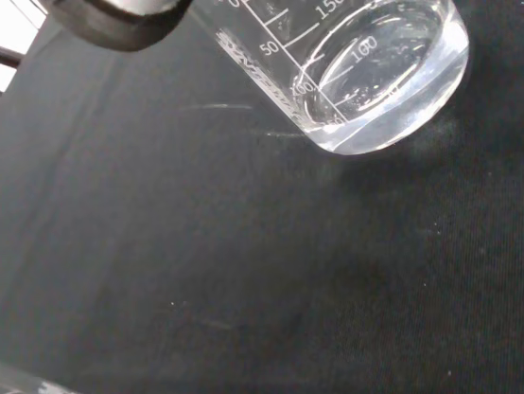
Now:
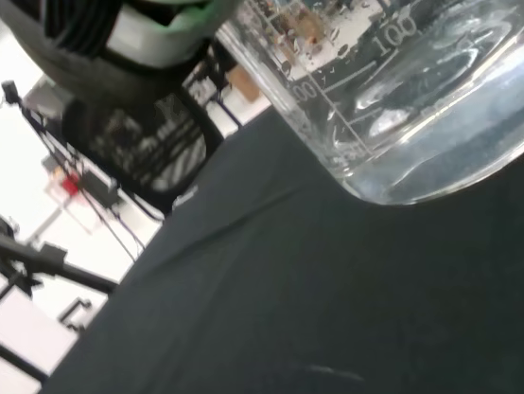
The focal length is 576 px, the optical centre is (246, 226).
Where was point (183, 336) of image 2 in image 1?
[91, 96]
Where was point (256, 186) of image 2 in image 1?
out of view
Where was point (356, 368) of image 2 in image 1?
[246, 101]
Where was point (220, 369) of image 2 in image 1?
[128, 120]
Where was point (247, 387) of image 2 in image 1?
[152, 132]
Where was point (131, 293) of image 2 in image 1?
[39, 62]
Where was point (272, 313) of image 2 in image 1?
[174, 63]
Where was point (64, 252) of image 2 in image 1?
out of view
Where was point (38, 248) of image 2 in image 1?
out of view
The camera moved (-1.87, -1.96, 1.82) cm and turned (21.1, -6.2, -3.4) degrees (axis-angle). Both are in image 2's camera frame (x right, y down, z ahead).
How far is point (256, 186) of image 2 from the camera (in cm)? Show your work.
Same point in image 1: out of view, so can't triangulate
Depth ≈ 58.6 cm
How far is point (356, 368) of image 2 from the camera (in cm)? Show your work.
Same point in image 1: (246, 101)
Lens distortion: small
Without the rotation = (246, 101) rotated by (-21.1, 6.2, 3.4) degrees = (310, 318)
Parallax in y = 318 - 368 = -50 px
Pixels from centre = 318 - 226 = 92 px
Depth = (focal length * move down - pixels from centre * move ahead) / parallax = (576 * (-1.96) - 92 * 1.82) / (-50) = (-1128.96 - 167.44) / (-50) = -1296.4 / (-50) = 25.9 cm
